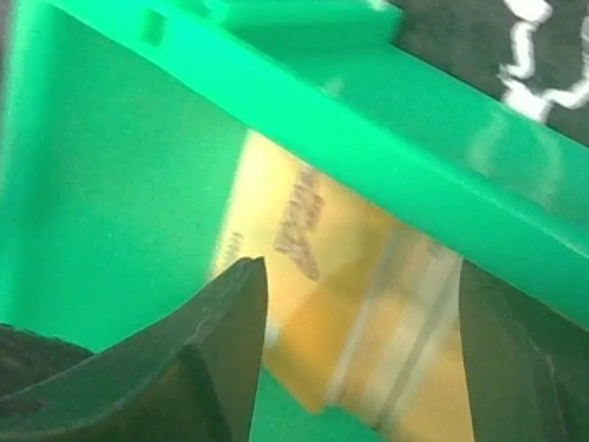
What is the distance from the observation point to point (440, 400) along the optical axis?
0.186 meters

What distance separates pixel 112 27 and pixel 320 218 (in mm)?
81

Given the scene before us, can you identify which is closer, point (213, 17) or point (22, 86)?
point (213, 17)

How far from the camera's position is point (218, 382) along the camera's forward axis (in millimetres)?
106

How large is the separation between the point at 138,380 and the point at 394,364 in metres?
0.113

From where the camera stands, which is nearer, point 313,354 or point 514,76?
point 514,76

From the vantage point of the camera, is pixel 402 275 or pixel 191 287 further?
pixel 191 287

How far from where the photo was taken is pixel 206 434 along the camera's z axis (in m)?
0.100

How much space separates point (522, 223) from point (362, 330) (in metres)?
0.103

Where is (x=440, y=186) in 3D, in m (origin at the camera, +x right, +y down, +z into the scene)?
(0.020, -0.005, 0.098)

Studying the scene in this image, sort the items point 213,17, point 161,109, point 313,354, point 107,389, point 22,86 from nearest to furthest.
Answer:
point 107,389
point 213,17
point 22,86
point 161,109
point 313,354

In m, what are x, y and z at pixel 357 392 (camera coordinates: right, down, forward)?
(0.018, 0.047, 0.202)

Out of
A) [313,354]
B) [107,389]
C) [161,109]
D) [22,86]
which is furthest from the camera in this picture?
[313,354]

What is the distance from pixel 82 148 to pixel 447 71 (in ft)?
0.282

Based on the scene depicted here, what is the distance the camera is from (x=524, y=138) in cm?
14.6

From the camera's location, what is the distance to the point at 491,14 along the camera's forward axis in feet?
0.535

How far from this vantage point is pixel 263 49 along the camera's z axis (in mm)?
135

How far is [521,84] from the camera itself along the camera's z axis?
0.163 metres

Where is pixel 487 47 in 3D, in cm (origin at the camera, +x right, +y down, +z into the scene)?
(4.6, -4.1, 16.5)

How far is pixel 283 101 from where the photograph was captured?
10.9cm

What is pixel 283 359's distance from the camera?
212mm

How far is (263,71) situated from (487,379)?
0.059m

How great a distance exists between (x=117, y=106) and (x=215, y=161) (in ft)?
0.131
